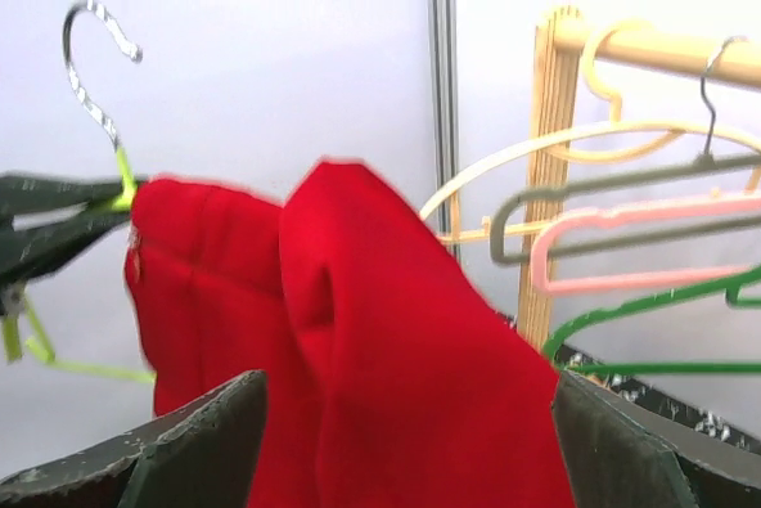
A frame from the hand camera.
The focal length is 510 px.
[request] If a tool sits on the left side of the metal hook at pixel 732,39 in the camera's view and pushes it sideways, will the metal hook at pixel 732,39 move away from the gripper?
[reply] yes
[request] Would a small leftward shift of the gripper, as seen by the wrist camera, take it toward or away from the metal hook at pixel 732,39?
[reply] away from
